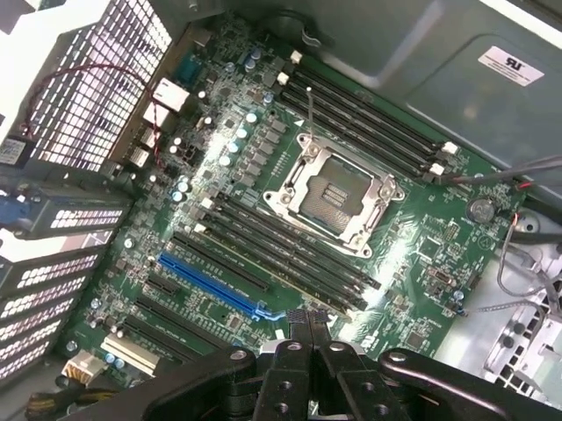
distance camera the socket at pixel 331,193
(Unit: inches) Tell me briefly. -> Maybe 11 inches.
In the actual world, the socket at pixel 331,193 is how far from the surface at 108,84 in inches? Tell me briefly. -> Best guess: 7 inches.
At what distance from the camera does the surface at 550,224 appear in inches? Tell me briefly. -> Roughly 12 inches from the viewpoint.
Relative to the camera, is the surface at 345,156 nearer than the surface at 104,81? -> No
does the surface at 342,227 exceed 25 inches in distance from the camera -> No
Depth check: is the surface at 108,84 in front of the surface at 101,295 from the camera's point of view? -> Yes
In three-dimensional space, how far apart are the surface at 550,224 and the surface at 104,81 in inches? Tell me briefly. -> About 15 inches apart.
